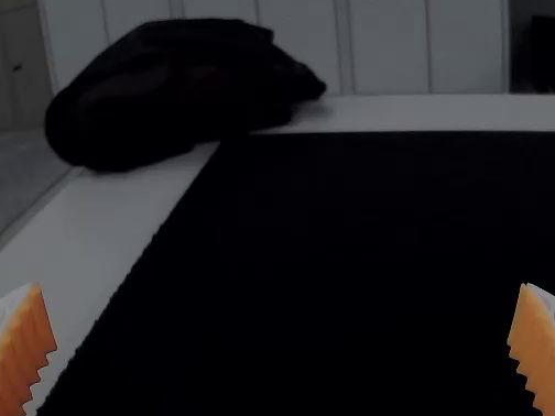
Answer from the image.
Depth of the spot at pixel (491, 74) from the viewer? Maybe 3.325 metres.
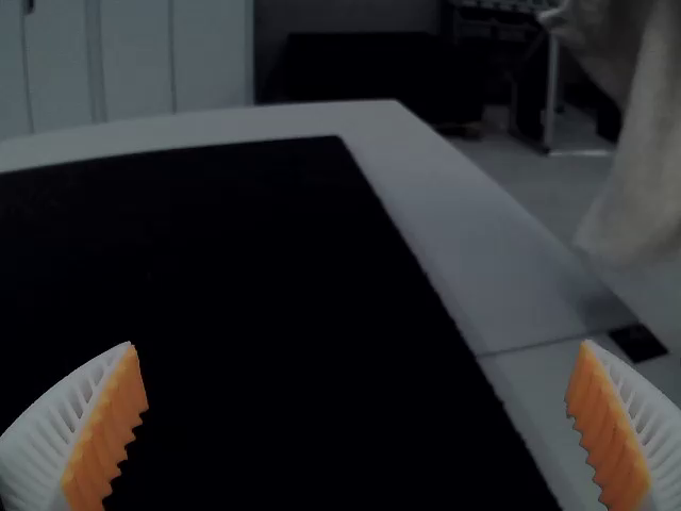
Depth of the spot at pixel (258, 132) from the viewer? Maybe 0.941 metres.
